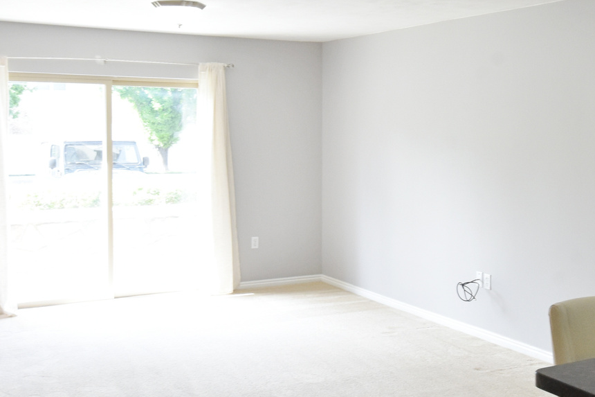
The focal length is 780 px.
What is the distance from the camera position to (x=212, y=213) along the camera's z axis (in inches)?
292

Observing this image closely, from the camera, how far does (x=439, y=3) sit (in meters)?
5.17

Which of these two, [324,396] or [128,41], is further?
[128,41]

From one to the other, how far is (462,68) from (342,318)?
2254 millimetres

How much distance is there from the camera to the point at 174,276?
24.9ft

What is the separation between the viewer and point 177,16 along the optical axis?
564cm

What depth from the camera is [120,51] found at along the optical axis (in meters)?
7.06

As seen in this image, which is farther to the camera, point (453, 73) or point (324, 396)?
point (453, 73)

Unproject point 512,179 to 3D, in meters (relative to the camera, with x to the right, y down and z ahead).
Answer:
(1.53, -0.14, 5.46)

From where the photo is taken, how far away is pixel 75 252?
7.15 m

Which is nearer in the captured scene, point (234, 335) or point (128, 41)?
point (234, 335)

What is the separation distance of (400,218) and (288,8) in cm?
218

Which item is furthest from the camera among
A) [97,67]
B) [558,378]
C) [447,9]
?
[97,67]

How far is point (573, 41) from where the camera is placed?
4.89 metres

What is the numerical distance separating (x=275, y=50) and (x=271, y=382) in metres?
3.82

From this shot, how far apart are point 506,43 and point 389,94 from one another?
1529mm

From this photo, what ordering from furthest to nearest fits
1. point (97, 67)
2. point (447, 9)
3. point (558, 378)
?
point (97, 67) → point (447, 9) → point (558, 378)

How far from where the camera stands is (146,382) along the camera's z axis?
4.94 metres

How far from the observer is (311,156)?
314 inches

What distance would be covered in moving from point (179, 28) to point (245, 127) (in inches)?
49.6

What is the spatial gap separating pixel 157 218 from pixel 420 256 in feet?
8.35

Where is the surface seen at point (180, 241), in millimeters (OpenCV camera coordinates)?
(-1103, 402, 7623)

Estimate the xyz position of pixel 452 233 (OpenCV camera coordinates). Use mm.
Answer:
(1231, 269, 6098)
